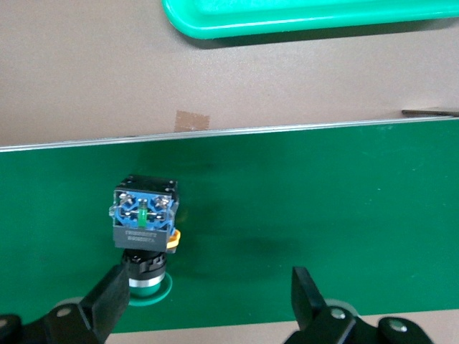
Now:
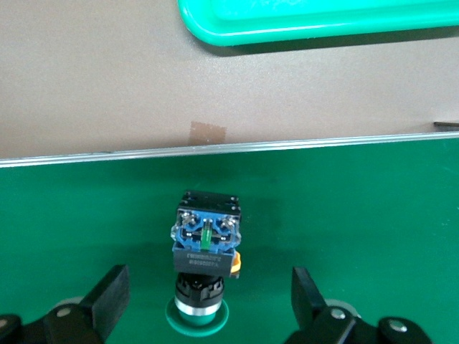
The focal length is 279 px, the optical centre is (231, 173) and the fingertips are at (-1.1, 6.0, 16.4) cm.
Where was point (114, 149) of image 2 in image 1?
[102, 136]
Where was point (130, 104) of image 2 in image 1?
[118, 95]
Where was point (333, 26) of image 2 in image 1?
[305, 21]
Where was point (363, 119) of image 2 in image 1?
[337, 107]
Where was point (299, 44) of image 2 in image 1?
[275, 37]
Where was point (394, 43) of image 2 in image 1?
[363, 36]
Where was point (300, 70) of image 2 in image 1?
[277, 62]
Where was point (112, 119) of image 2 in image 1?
[102, 109]
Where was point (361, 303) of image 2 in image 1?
[339, 287]
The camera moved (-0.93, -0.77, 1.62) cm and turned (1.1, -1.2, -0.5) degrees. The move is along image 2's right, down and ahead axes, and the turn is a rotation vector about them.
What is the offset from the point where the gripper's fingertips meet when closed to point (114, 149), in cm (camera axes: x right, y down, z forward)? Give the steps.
Same point in image 1: (102, 136)
Lens distortion: small
Without the rotation = (102, 136) rotated by (-1.1, 1.2, 0.5) degrees = (110, 141)
Parallax in y = 141 − 149 = -8 px, too small to triangulate
Estimated depth ≈ 23.4 cm
Right of the camera = (x − centre x) × depth / focal length = (114 − 231) × 23.4 / 279 = -9.8 cm
Down from the camera = (y − centre y) × depth / focal length = (149 − 173) × 23.4 / 279 = -2.0 cm
Offset = (right, down, depth) − fingertips = (-9.8, -2.0, 23.4) − (-1.1, 6.0, 16.4) = (-8.7, -8.0, 7.0) cm
If I closed now, would that point be between the fingertips? no
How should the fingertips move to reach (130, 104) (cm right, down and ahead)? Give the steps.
Same point in image 1: (118, 95)
Lens distortion: small
Without the rotation = (118, 95) rotated by (-1.1, 1.2, 0.5) degrees = (126, 100)
Parallax in x = 126 − 130 = -4 px, too small to triangulate
Estimated depth ≈ 22.5 cm
Right of the camera = (x − centre x) × depth / focal length = (130 − 231) × 22.5 / 279 = -8.1 cm
Down from the camera = (y − centre y) × depth / focal length = (104 − 173) × 22.5 / 279 = -5.6 cm
Offset = (right, down, depth) − fingertips = (-8.1, -5.6, 22.5) − (-1.1, 6.0, 16.4) = (-7.0, -11.6, 6.1) cm
If I closed now, would that point be between the fingertips? no
